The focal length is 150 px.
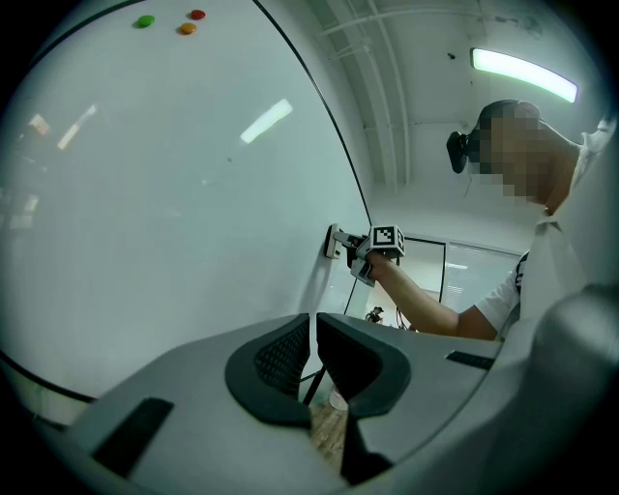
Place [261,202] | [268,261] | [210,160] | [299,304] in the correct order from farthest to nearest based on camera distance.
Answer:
[299,304]
[268,261]
[261,202]
[210,160]

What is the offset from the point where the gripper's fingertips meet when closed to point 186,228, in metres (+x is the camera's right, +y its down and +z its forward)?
(-0.183, -0.077, 0.059)

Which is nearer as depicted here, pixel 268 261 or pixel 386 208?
pixel 268 261

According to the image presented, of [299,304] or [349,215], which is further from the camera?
[349,215]

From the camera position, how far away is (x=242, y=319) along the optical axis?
0.255m

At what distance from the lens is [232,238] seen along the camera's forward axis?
229 mm

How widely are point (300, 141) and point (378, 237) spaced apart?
31.4 centimetres

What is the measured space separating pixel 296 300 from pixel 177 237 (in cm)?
31.5

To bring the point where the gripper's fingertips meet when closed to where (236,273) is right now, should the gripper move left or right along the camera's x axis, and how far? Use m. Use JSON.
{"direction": "left", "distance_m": 0.140}

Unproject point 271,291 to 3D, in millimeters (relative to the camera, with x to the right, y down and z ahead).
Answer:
(-88, 104, 311)

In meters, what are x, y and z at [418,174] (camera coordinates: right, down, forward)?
(1.833, -1.208, 2.009)

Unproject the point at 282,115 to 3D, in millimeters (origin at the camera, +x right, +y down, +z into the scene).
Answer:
(-63, -295, 263)

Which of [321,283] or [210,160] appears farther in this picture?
[321,283]

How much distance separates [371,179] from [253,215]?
8.554 ft

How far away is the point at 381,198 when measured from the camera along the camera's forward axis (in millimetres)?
2319

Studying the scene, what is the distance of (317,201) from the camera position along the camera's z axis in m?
0.412

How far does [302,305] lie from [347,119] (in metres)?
1.852

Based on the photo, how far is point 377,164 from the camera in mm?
2180

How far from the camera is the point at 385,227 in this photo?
0.351 meters

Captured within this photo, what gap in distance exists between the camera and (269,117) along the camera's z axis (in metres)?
0.239

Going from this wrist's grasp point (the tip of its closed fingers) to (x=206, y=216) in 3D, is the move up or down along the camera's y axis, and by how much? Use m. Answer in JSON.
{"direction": "up", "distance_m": 0.097}

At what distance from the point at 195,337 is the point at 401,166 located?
9.450 ft

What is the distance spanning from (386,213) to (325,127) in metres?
2.161

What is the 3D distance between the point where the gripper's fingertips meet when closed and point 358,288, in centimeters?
85.2

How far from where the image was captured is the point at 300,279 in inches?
15.45

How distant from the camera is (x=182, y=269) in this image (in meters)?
0.168

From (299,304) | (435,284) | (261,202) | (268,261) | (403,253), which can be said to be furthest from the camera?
(435,284)
